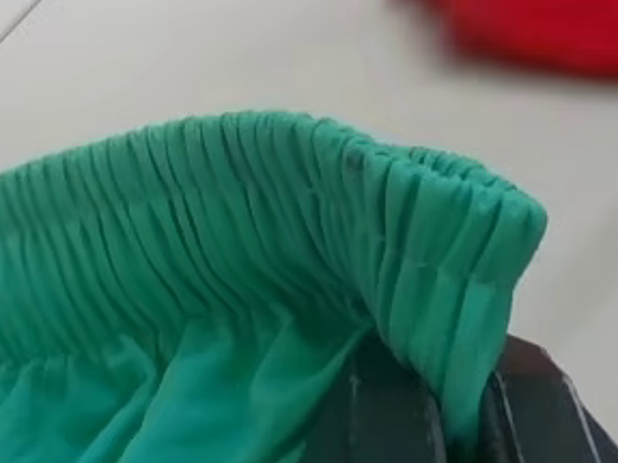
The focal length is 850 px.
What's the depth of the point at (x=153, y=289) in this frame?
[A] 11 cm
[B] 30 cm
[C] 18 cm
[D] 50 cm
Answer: A
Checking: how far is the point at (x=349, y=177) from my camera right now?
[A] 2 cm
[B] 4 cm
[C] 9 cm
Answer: C
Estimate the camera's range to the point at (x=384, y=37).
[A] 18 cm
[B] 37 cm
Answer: B
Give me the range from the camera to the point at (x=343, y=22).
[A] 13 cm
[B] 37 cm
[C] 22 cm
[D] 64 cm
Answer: B
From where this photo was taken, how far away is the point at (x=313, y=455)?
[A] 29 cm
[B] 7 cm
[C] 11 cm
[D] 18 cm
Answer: B
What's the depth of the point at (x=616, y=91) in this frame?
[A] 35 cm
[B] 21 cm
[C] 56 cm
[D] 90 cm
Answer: A
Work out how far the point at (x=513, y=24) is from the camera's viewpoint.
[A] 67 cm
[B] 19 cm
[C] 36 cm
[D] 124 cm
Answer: C
